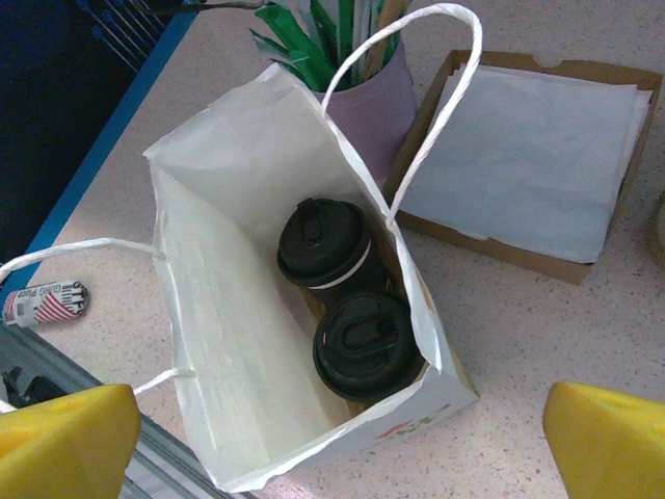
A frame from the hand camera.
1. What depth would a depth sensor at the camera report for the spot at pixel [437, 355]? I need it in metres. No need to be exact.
About 0.17 meters.
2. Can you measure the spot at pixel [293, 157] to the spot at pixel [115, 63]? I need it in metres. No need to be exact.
About 0.63 meters.
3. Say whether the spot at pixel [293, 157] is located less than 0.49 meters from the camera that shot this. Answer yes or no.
Yes.
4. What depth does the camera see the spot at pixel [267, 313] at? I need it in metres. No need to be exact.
About 0.33 meters.
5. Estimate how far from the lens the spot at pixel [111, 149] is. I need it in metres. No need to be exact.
About 0.73 meters.
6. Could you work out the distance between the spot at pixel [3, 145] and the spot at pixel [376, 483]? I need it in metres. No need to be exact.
About 0.73 meters.
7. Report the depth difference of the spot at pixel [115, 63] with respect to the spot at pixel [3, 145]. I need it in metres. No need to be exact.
About 0.11 meters.
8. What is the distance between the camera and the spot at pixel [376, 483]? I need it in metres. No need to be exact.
About 0.39 meters.
